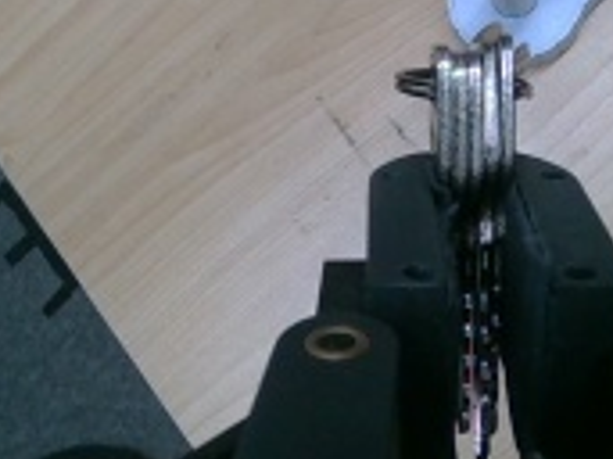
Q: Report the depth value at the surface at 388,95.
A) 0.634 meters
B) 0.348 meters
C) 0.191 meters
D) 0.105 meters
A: B) 0.348 meters
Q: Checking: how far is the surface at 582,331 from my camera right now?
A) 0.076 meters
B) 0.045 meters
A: A) 0.076 meters
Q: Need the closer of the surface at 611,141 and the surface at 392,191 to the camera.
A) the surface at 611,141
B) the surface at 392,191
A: B) the surface at 392,191
